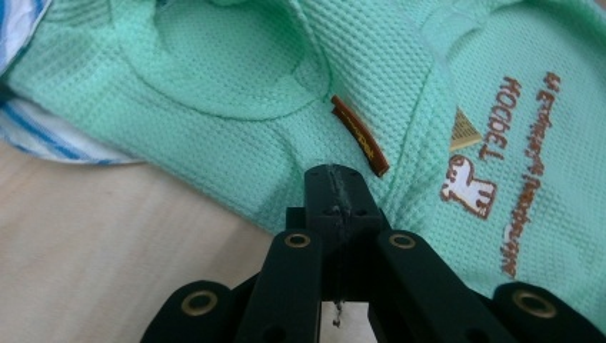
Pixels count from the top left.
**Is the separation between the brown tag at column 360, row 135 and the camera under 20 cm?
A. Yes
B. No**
A

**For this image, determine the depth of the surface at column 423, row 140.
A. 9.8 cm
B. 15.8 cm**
A

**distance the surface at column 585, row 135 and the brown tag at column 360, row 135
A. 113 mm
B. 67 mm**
A

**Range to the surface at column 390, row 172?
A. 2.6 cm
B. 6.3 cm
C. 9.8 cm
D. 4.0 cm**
C

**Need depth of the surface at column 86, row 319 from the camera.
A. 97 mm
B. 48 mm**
A

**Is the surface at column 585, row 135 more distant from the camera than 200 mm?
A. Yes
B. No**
B

